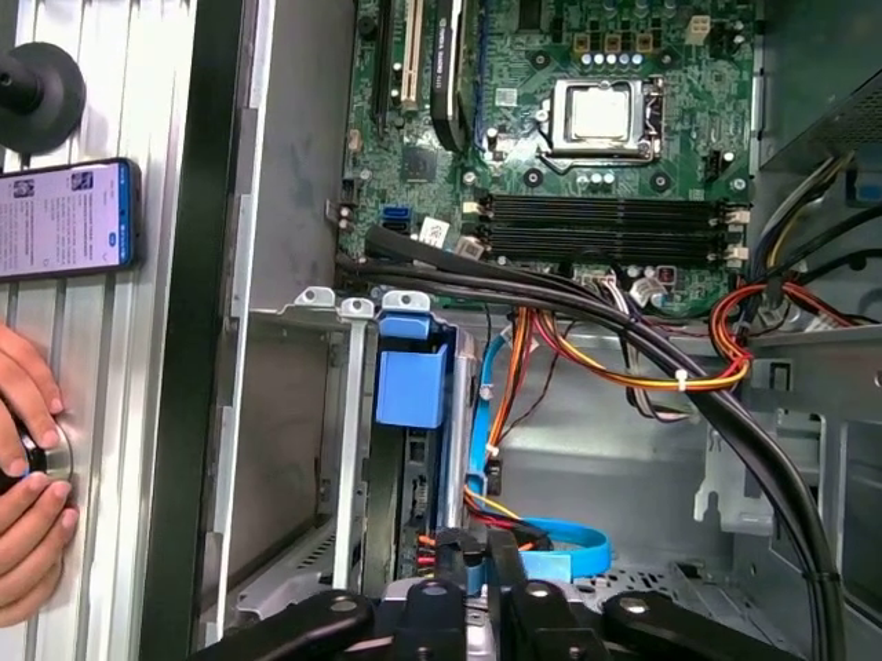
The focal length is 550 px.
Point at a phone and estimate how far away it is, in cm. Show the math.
Location: (69, 216)
Edge pixels: (66, 166), (73, 274)
Span in pixels = √((73 − 66)² + (274 − 166)²) = 108 px
Real span ≈ 7.8 cm
Distance from the camera = focal length × real span ÷ span in pixels = 550 × 7.8 ÷ 108 = 39.7 cm
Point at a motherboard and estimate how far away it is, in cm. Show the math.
Location: (561, 137)
Edge pixels: (346, 145), (749, 159)
Span in pixels = √((749 − 346)² + (159 − 145)²) = 403 px
Real span ≈ 24.2 cm
Distance from the camera = focal length × real span ÷ span in pixels = 550 × 24.2 ÷ 403 = 33.0 cm
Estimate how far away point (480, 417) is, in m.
0.269
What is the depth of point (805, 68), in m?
0.276
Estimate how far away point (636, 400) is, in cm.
27.6
